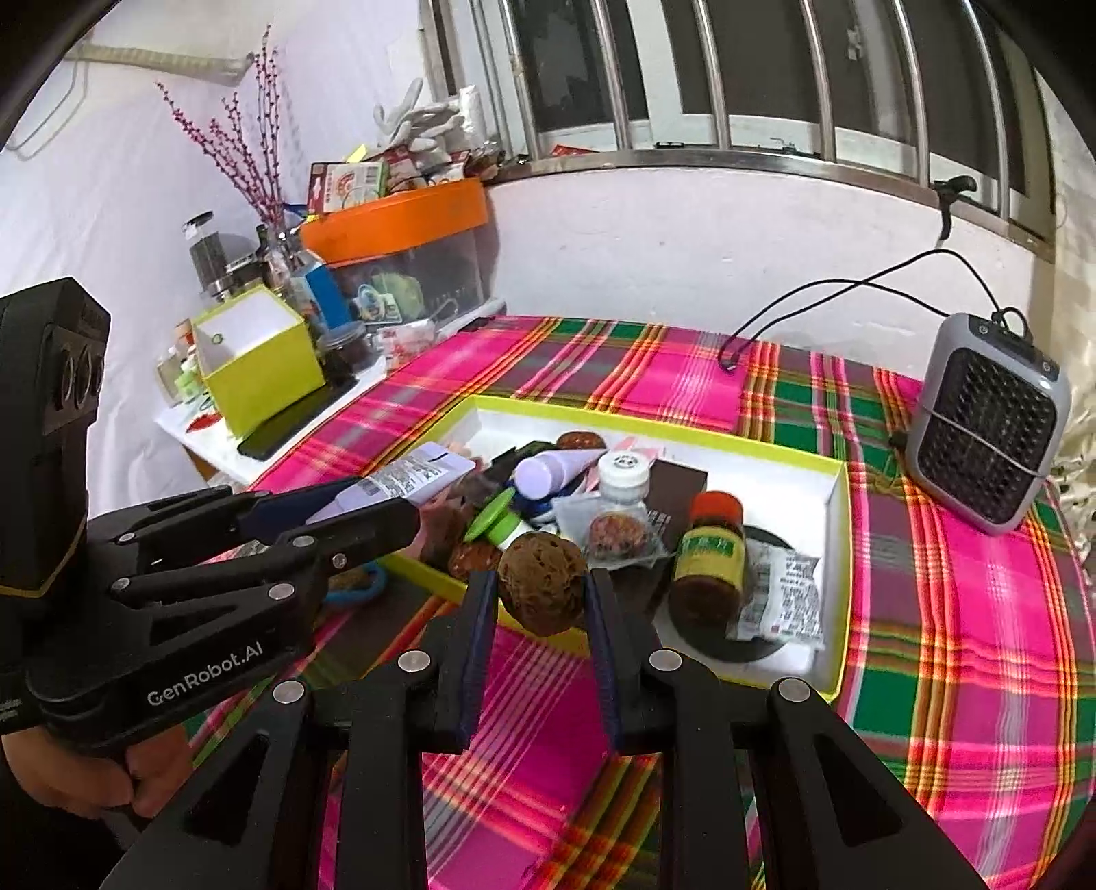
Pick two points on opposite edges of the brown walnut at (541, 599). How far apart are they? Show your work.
Real size ≈ 3.2 cm
Opposite edges: (541, 532), (541, 638)
Apparent size = 638 − 532 = 106 px
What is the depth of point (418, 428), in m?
0.375
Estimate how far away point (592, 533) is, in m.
0.195
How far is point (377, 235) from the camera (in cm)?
45.8
